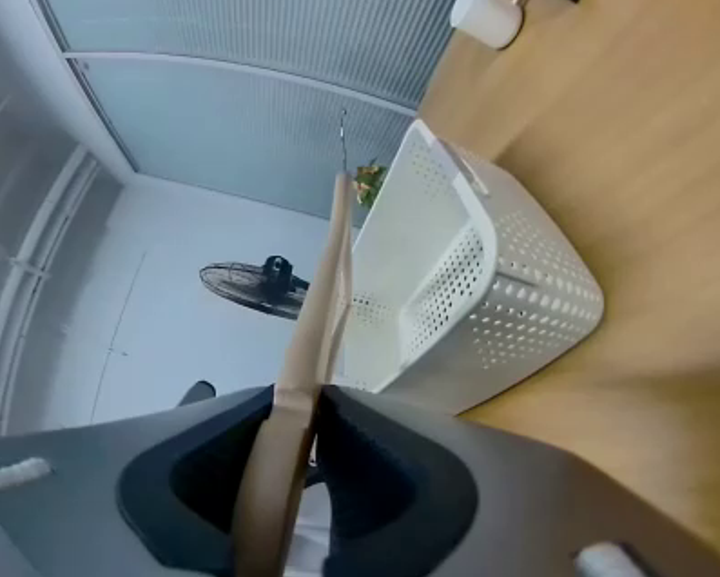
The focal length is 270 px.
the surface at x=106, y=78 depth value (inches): 28.6
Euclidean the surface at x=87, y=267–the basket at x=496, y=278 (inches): 100.1
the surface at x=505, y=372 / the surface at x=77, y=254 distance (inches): 105.6
